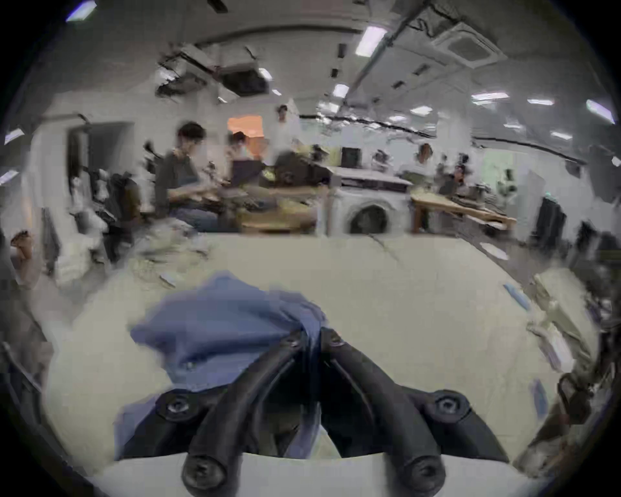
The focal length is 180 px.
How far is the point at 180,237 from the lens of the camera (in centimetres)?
70.3

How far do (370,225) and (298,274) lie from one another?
947mm

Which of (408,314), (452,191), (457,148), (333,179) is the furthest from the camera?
(457,148)

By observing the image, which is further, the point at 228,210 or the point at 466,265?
the point at 228,210

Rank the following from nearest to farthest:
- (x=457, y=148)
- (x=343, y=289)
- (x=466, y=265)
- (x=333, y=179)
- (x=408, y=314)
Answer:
(x=408, y=314)
(x=343, y=289)
(x=466, y=265)
(x=333, y=179)
(x=457, y=148)

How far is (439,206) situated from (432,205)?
0.07 m

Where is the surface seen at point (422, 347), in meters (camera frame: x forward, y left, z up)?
(0.376, -0.288, -0.253)

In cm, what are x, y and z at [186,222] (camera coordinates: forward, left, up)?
(115.5, 92.1, 19.9)

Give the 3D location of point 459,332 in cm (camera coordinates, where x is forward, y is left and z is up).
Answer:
(39.7, -44.5, -24.9)

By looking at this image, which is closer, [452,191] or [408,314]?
[408,314]

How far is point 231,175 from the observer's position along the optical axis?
4.109ft

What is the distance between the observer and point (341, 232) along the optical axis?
139.6 centimetres

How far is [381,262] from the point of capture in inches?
29.07

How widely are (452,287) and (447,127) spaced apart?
691.8 cm

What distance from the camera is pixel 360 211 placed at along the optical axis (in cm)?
132.4

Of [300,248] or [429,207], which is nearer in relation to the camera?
[300,248]

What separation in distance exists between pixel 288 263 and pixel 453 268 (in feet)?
2.51

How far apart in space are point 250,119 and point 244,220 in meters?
5.17

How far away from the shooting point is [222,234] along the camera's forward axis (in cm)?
92.8

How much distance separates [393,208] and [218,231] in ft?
4.41

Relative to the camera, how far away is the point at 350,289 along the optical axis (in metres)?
0.58

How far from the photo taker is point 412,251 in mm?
836

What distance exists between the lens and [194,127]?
1021mm
